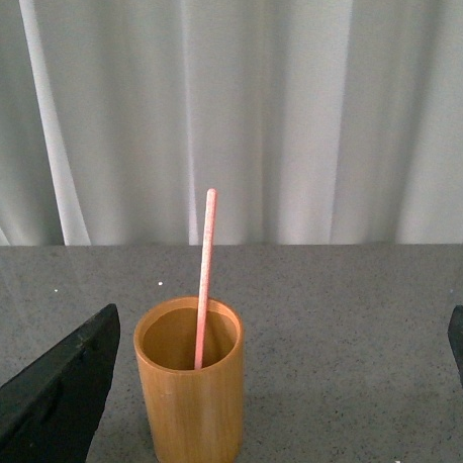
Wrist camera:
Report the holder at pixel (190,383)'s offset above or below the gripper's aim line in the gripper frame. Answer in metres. Shift 0.162 m down.
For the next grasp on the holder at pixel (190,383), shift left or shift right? Left.
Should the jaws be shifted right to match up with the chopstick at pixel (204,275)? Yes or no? No
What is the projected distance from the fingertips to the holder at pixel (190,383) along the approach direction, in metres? About 0.108 m, forward only.
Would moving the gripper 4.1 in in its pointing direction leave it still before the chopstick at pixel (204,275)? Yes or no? Yes
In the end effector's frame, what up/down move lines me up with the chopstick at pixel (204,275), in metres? Move the gripper 0.128 m down.
